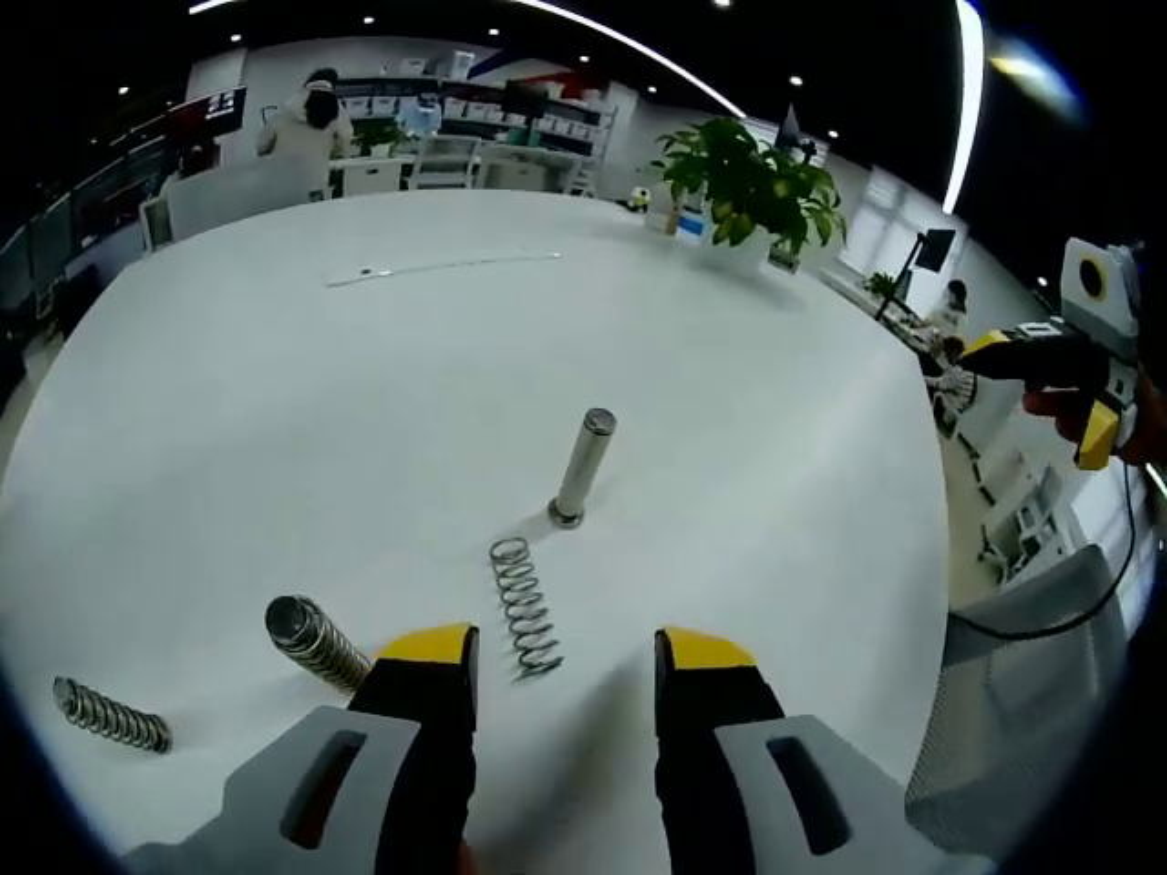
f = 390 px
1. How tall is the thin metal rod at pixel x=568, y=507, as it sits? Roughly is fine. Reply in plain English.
Its top is 6cm up.
